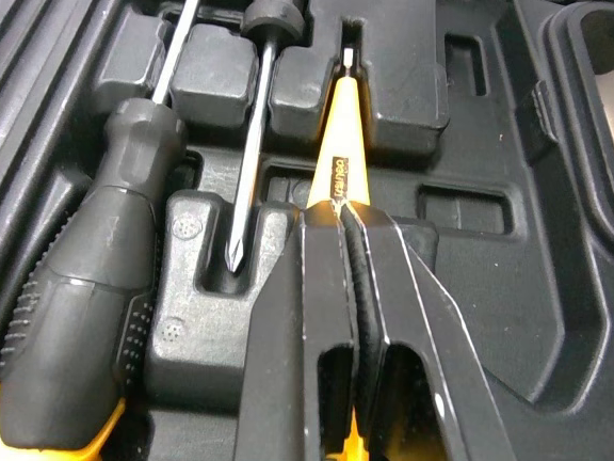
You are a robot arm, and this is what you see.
Does point [584, 254] fall at a range of less than 4.8 centimetres from the camera? no
Does point [486, 324] fall at a range of less than 6 centimetres from the camera? no
Does point [608, 310] fall at a range of less than 20 centimetres from the camera? yes
